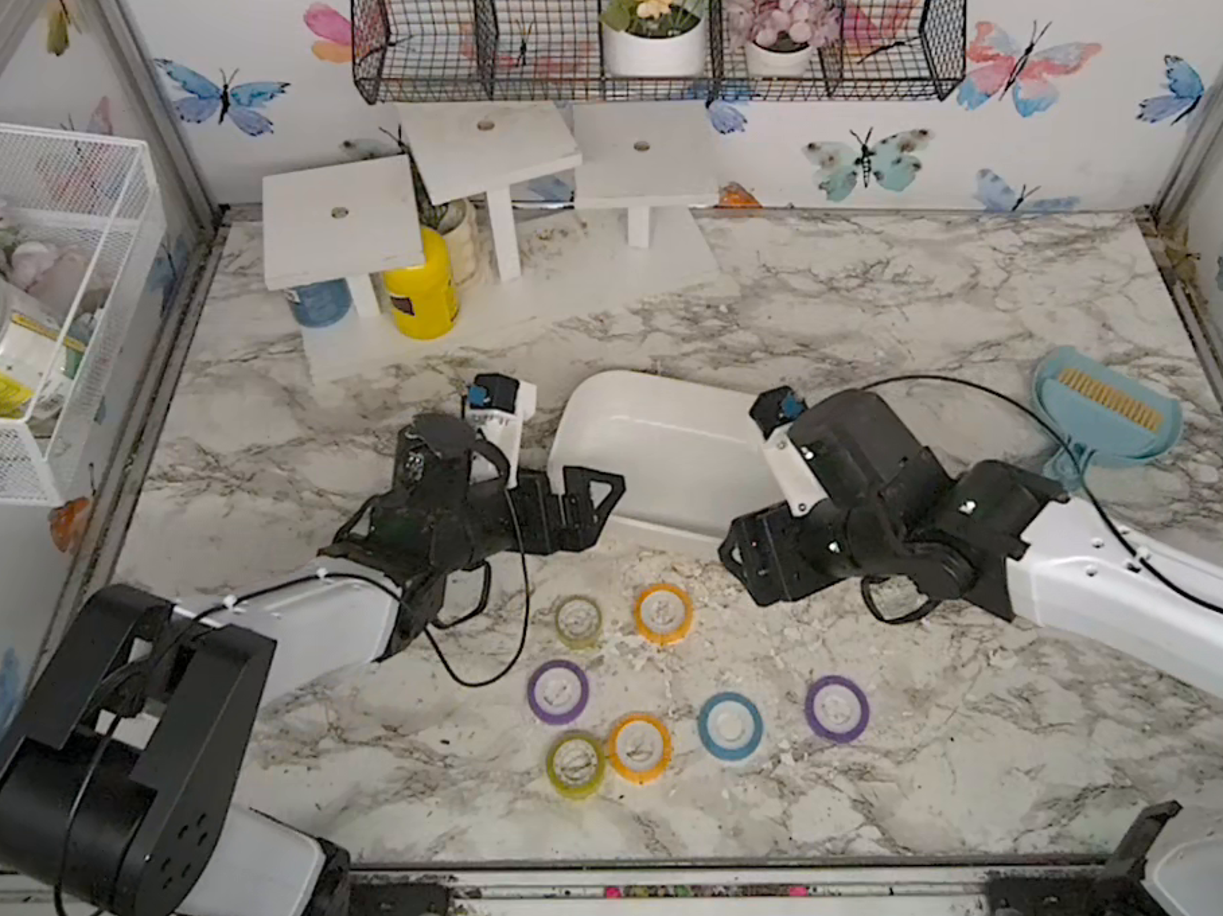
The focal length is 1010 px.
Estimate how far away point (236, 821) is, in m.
0.55
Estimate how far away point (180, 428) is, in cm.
105.4
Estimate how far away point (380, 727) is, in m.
0.86
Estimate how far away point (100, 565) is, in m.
0.99
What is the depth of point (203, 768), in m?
0.45
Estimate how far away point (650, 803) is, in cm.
81.9
